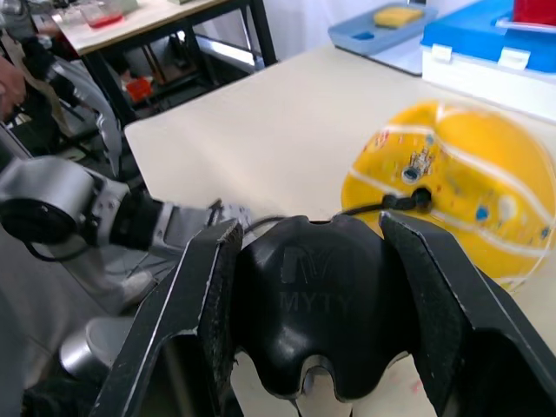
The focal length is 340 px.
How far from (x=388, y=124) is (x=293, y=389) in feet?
0.940

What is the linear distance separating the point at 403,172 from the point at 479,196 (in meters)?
0.072

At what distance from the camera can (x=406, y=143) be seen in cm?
29.9

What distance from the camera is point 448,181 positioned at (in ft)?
0.875

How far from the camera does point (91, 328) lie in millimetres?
451

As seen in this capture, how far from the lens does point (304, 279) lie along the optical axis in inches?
2.94

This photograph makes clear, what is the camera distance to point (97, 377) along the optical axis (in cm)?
42.2

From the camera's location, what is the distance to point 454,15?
1.882ft

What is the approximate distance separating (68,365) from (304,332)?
477 mm

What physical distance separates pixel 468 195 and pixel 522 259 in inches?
2.23

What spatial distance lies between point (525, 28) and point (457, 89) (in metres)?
0.117

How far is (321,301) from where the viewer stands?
7.2 cm

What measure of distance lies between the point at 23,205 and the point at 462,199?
0.365 metres

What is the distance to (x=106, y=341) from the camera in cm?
44.4

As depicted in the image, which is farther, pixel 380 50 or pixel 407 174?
pixel 380 50

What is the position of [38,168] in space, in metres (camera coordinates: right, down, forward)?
(-0.223, -0.034, 0.309)

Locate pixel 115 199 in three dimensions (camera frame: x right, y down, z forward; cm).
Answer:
(-16.3, -0.6, 33.4)

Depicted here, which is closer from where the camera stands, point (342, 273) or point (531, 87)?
point (342, 273)

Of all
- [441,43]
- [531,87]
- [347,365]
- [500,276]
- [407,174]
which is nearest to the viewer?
[347,365]

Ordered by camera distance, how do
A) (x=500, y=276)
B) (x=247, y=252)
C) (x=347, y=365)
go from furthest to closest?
(x=500, y=276), (x=247, y=252), (x=347, y=365)

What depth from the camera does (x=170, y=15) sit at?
1242mm

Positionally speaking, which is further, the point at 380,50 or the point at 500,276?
the point at 380,50

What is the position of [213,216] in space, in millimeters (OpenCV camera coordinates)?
(-69, 12, 355)
